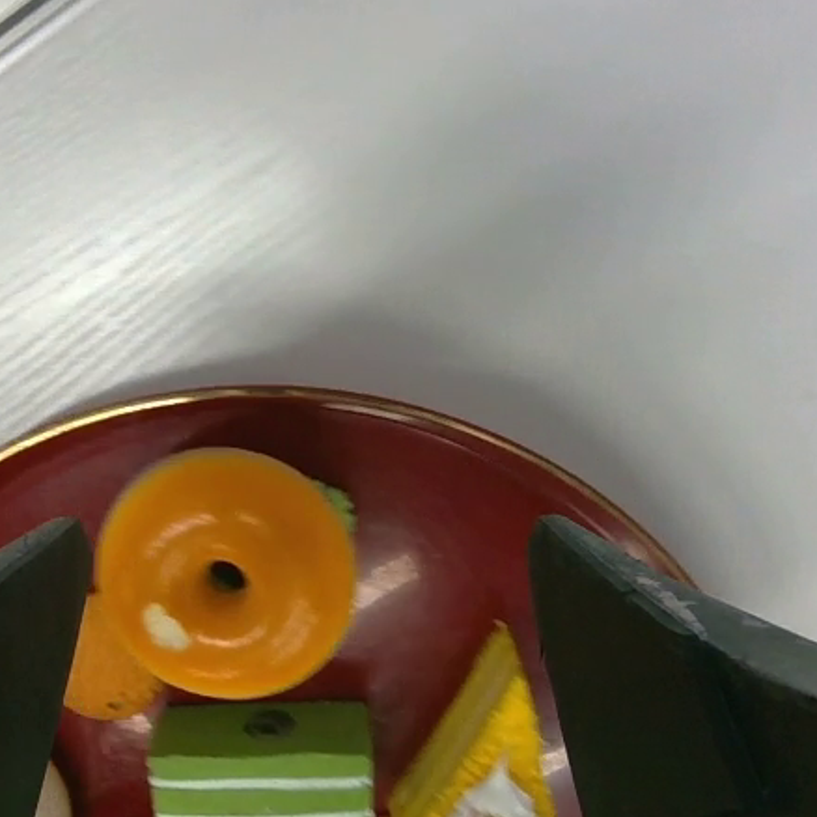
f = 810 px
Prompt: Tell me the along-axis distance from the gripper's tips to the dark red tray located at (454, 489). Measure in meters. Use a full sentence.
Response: Projected onto the approach axis, the distance from the fingertips to the dark red tray located at (454, 489) comes to 0.06 m.

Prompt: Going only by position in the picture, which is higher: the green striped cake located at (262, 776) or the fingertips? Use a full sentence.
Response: In the picture, the fingertips appear higher than the green striped cake located at (262, 776).

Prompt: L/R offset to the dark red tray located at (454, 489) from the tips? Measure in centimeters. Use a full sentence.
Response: In the left-right direction, the dark red tray located at (454, 489) is displaced from the claw by 4 cm to the right.

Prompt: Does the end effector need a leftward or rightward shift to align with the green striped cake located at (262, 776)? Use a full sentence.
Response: Measured against the claw, the green striped cake located at (262, 776) lies left.

